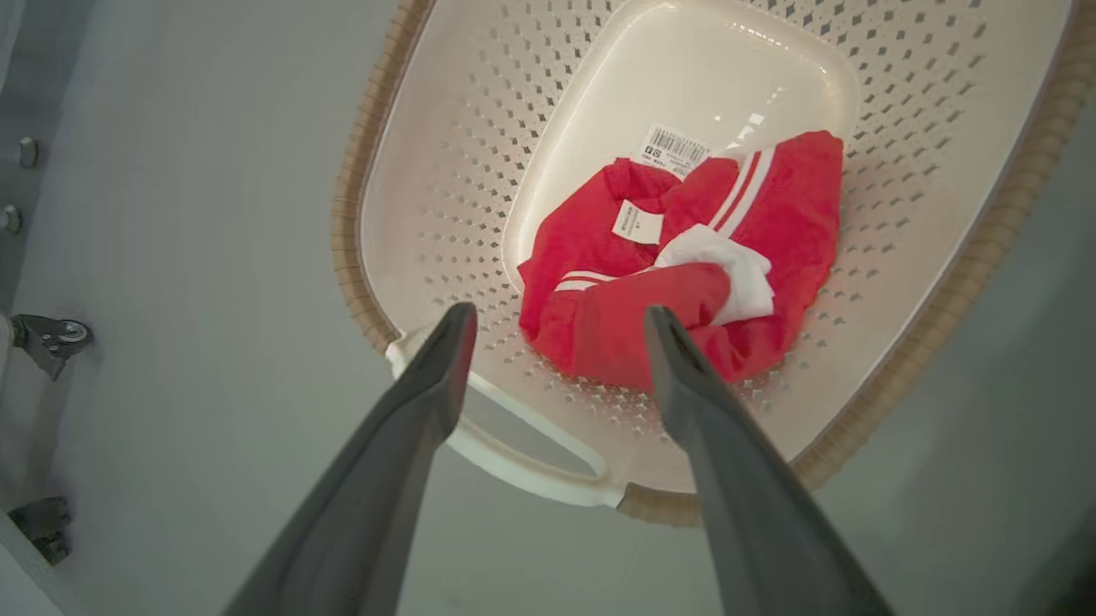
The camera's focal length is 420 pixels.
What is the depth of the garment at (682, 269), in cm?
24.8
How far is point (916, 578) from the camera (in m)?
0.283
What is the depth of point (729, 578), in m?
0.063
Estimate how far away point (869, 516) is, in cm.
28.7
